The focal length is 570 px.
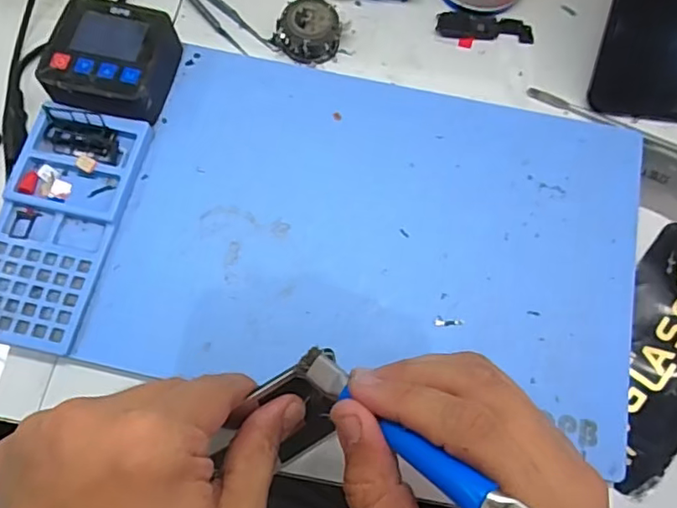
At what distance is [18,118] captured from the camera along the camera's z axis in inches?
14.94

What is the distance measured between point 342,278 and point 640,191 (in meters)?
0.201

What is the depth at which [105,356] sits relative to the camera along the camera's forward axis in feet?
1.060

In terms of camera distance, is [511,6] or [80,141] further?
[511,6]

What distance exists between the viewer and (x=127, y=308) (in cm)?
33.4

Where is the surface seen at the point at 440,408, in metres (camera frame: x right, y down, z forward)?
(0.036, 0.054, 0.200)

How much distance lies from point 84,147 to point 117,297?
0.098 meters

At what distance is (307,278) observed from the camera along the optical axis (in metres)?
0.343

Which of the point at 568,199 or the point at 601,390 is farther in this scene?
the point at 568,199

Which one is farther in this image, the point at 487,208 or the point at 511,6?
the point at 511,6

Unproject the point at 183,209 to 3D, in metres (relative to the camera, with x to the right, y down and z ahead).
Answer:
(-0.096, -0.027, 0.356)

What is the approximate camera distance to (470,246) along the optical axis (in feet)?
1.142

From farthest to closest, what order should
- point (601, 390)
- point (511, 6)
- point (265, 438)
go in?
point (511, 6)
point (601, 390)
point (265, 438)

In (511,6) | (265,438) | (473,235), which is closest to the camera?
(265,438)

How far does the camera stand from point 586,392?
318mm

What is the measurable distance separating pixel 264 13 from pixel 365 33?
0.075m

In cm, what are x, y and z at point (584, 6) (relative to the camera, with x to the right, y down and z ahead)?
(18.3, -18.4, 42.6)

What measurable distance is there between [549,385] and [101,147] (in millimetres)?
304

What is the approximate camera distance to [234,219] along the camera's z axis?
35.6cm

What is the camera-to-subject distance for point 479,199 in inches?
14.19

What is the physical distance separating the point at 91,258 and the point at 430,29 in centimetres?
28.0

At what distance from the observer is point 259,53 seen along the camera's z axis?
40.6cm

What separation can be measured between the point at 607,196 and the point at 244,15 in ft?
0.917
